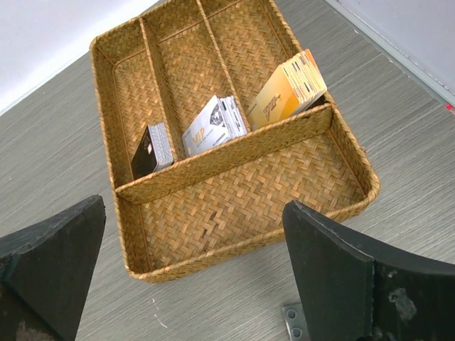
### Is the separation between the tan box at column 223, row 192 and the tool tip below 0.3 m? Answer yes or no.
Yes.

